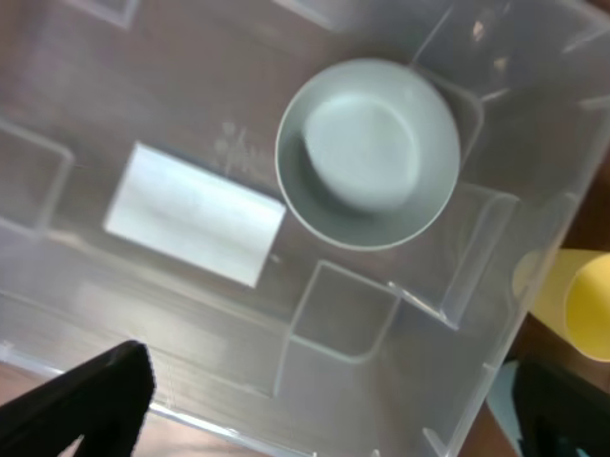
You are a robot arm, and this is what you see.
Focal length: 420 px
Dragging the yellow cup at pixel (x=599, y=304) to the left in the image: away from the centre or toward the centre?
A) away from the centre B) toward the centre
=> B)
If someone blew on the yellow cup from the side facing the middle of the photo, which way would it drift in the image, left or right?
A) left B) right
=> B)
